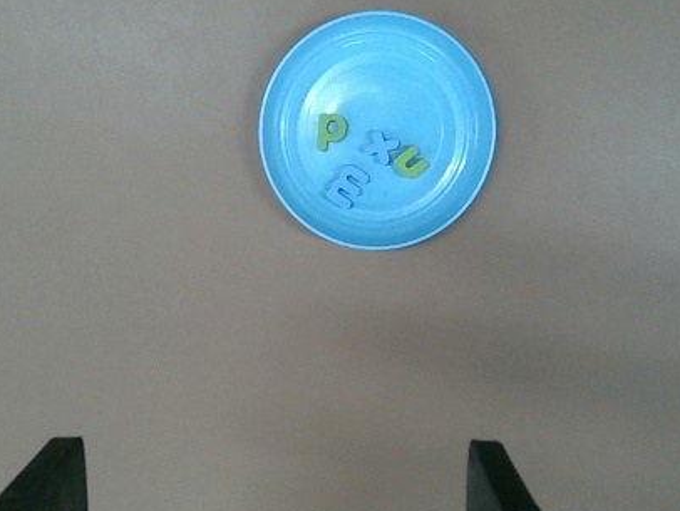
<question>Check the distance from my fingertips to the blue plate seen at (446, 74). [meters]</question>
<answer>The fingertips are 0.45 meters from the blue plate seen at (446, 74).</answer>
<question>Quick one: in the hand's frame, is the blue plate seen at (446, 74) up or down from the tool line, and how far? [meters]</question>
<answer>For the arm to point straight at the blue plate seen at (446, 74), its up/down shift in the gripper's own frame is 0.16 meters up.</answer>
